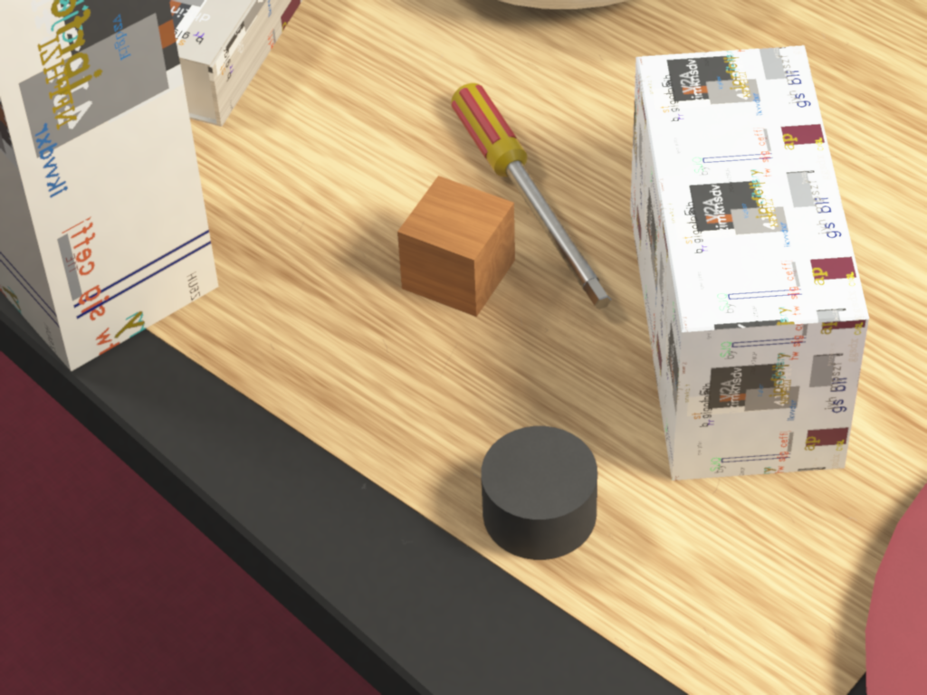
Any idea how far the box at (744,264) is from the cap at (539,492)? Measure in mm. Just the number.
101
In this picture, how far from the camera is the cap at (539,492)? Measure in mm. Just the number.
759
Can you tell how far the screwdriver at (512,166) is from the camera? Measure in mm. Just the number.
875
